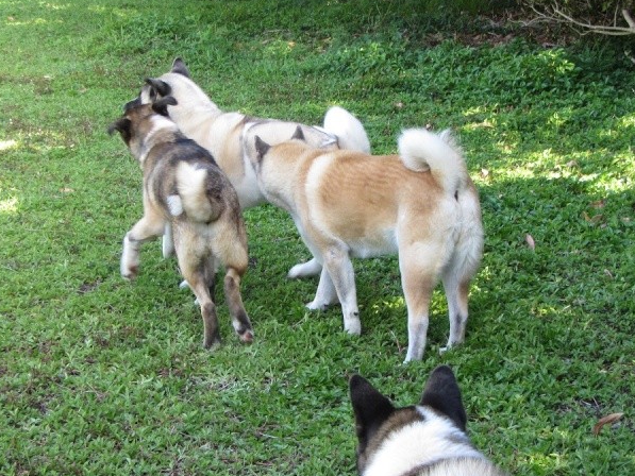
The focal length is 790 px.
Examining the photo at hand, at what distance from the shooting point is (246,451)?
167 inches

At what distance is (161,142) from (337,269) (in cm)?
174

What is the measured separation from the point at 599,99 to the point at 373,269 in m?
4.72

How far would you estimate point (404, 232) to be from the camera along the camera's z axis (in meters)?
4.88

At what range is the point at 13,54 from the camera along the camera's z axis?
13.3m

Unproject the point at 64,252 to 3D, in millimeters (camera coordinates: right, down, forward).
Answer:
(-2115, 120, 6553)

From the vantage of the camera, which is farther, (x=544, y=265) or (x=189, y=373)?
(x=544, y=265)

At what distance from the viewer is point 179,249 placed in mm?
5312

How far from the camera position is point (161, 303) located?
5851 millimetres

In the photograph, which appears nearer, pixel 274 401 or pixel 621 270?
pixel 274 401

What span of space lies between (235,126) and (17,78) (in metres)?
6.74

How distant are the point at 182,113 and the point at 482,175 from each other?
310cm

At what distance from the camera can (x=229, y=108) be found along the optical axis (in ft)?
33.4

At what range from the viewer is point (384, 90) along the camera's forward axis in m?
10.9

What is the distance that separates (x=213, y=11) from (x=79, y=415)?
37.1 ft

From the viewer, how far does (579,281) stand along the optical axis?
236 inches

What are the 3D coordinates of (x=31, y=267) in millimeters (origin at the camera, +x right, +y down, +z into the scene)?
(-2294, 235, 6285)

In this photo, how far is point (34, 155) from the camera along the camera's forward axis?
29.0ft

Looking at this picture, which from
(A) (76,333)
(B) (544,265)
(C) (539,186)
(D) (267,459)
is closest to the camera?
(D) (267,459)

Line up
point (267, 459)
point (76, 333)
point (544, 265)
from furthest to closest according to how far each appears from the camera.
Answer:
point (544, 265) → point (76, 333) → point (267, 459)

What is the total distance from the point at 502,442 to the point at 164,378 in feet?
6.66

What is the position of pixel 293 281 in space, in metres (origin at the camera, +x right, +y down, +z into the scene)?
(-0.20, 0.34, 6.32)

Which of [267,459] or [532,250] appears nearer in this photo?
[267,459]
